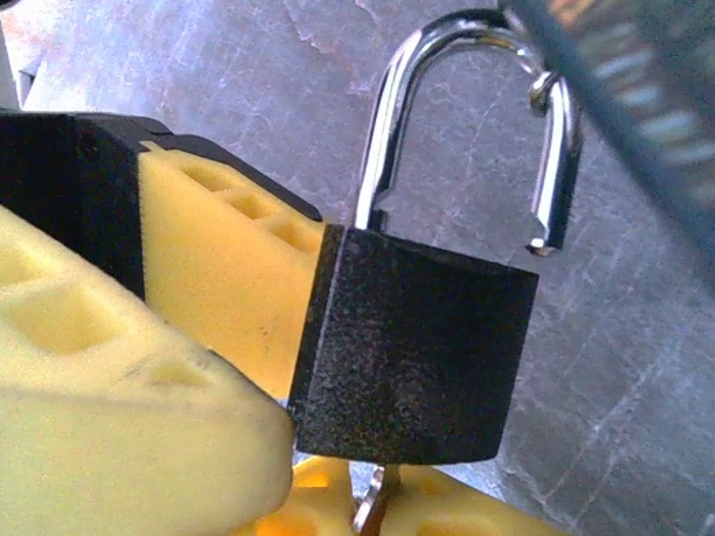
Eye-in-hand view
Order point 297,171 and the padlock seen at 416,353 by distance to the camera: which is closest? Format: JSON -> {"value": "padlock seen at 416,353"}
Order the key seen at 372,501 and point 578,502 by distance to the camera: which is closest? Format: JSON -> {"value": "key seen at 372,501"}
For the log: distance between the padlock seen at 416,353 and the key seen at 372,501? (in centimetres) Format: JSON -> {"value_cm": 2.4}
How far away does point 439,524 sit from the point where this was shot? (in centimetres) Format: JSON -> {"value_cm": 7.0}
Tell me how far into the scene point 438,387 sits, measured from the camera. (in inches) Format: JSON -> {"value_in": 2.7}
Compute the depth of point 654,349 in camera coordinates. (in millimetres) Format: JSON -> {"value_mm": 92}
